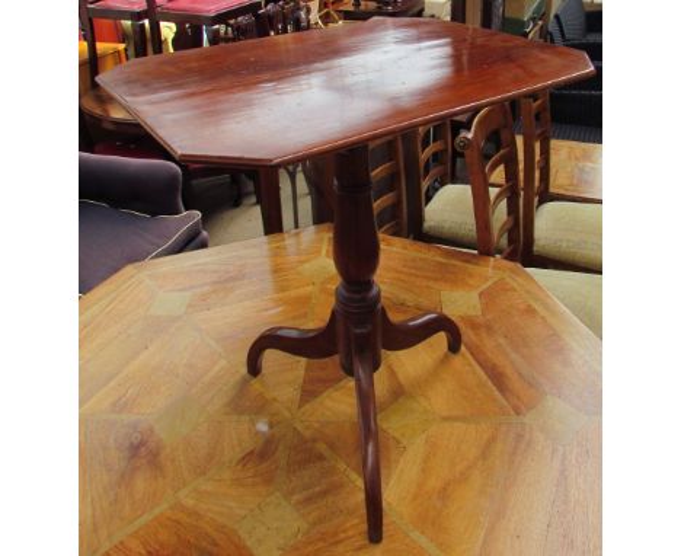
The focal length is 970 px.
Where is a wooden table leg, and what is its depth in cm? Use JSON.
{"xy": [358, 318], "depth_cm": 162.5}
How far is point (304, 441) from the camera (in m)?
1.60
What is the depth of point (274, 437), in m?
1.61
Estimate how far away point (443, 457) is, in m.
1.55
